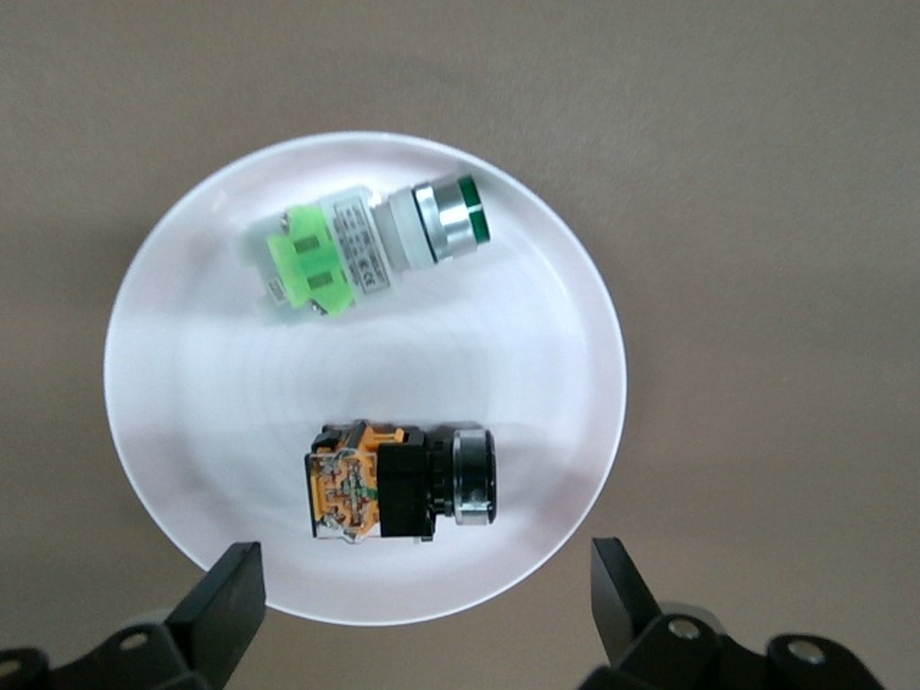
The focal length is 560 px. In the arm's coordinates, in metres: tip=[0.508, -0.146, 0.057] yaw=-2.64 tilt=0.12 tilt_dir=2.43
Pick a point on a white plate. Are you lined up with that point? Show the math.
White plate: at (499, 338)
Going straight down, the gripper lands at: (427, 496)
Error right in the picture: about 0.029 m
Error up in the picture: about 0.050 m
Picture right, in the arm's axes = (cos(yaw), sin(yaw)) = (cos(-2.64), sin(-2.64)) = (-0.877, -0.481)
Picture up, in the arm's axes = (-sin(yaw), cos(yaw)) = (0.481, -0.877)
Move = error right * picture right + error up * picture up = 0.029 * (-0.877, -0.481) + 0.050 * (0.481, -0.877) = (-0.001, -0.058) m
Target = tip + move = (0.508, -0.146) + (-0.001, -0.058) = (0.507, -0.204) m
Length of the move = sqrt((-0.001)^2 + (-0.058)^2) = 0.058 m
Lined up (within 0.02 m)? 0.058 >= 0.02, so no
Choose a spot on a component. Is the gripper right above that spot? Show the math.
Component: at (381, 480)
Going straight down, the gripper lands at: (427, 496)
Error right in the picture: about -0.015 m
Error up in the picture: about 0.006 m
Picture right, in the arm's axes = (cos(yaw), sin(yaw)) = (cos(-2.64), sin(-2.64)) = (-0.877, -0.481)
Picture up, in the arm's axes = (-sin(yaw), cos(yaw)) = (0.481, -0.877)
Move = error right * picture right + error up * picture up = -0.015 * (-0.877, -0.481) + 0.006 * (0.481, -0.877) = (0.016, 0.002) m
Target = tip + move = (0.508, -0.146) + (0.016, 0.002) = (0.524, -0.144) m
Length of the move = sqrt(0.016^2 + 0.002^2) = 0.016 m
Lined up (within 0.02 m)? 0.016 < 0.02, so yes
